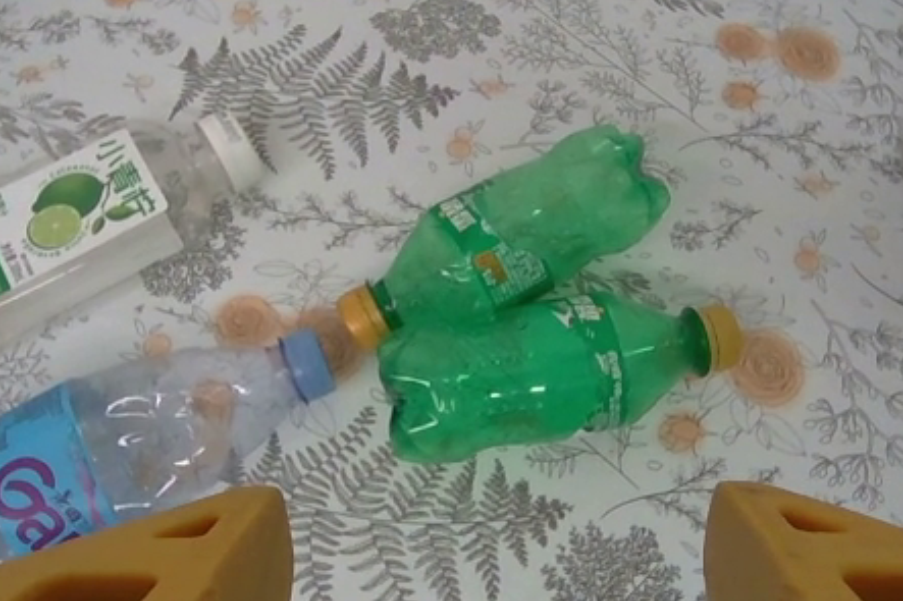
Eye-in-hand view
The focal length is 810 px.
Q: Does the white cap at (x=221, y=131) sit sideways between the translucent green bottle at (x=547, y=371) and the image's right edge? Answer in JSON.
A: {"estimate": "no"}
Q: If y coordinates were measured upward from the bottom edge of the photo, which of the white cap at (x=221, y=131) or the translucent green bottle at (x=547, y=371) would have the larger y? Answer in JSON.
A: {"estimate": "the white cap"}
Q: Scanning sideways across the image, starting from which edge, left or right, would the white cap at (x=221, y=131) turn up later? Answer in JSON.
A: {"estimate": "right"}
